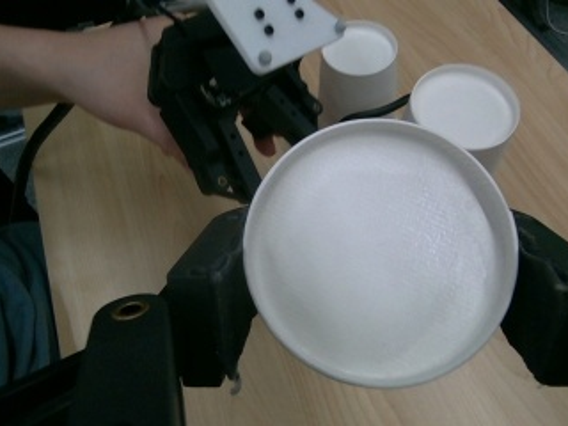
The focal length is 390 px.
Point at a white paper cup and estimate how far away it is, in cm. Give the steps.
Pixel: (359, 89)
Edges: (320, 73), (396, 73)
Size in pixels = 396 − 320 = 76 px
True size ≈ 5.5 cm
Depth = focal length × true size / size in pixels = 390 × 5.5 / 76 = 28.2 cm
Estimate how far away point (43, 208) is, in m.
0.392
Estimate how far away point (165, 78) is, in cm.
18.8
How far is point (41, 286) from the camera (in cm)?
35.2
